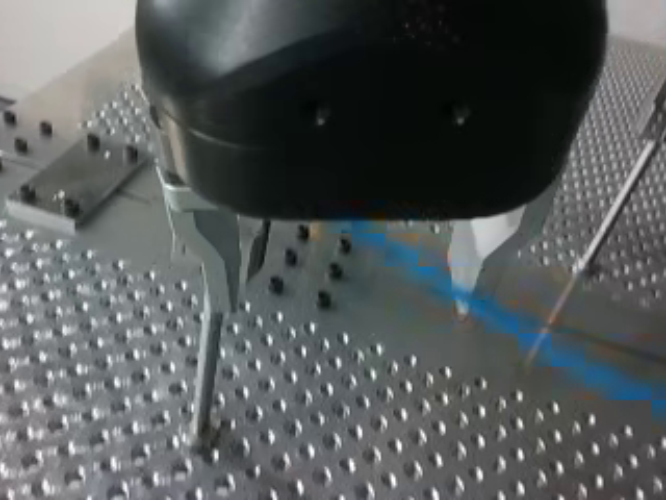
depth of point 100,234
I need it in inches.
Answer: 15.4 in
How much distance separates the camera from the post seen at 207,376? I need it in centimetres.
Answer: 26.4 cm
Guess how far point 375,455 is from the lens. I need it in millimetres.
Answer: 304 mm
